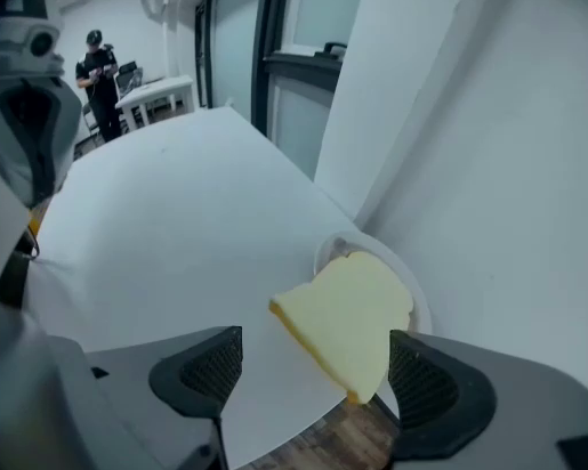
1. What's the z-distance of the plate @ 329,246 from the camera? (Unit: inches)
Somewhere near 8.4 inches.
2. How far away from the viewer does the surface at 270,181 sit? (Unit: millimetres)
Somewhere near 294 millimetres.
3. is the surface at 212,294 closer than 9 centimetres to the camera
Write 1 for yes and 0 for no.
0
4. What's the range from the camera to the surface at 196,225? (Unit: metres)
0.218 metres, roughly.
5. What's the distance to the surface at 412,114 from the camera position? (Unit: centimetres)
I'd say 13.2 centimetres.
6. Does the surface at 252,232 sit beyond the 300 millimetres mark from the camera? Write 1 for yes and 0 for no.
0
